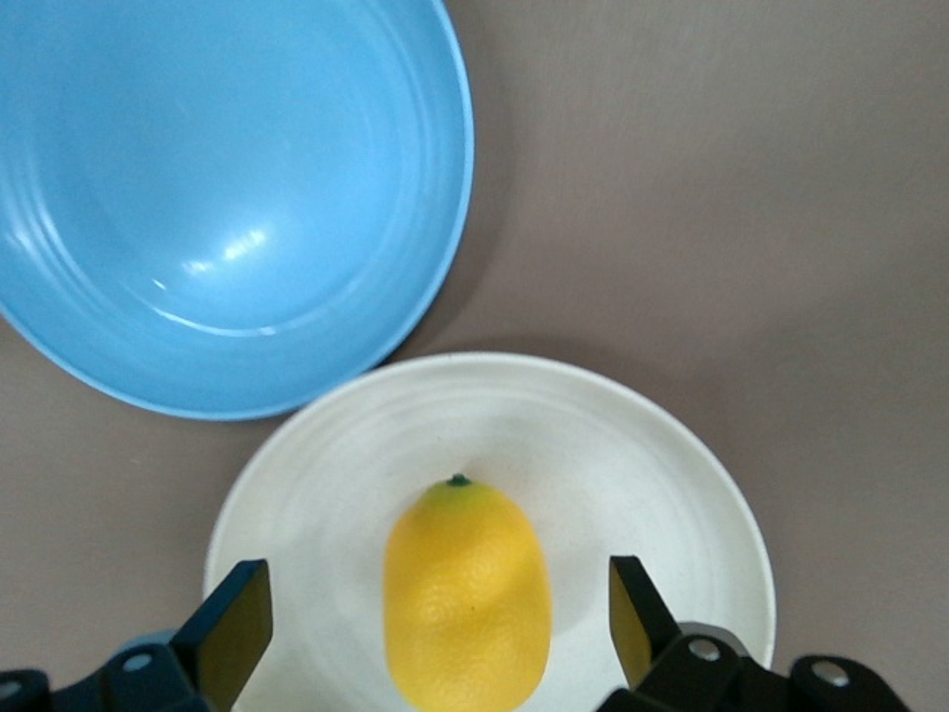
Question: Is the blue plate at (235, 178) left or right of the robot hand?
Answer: left

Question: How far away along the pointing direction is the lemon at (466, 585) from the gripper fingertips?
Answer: 1 in

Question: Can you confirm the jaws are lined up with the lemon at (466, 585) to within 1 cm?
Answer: no

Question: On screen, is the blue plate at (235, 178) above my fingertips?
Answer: yes

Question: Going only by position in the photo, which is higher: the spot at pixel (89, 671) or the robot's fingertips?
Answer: the robot's fingertips

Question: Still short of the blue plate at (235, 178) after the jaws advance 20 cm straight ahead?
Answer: no

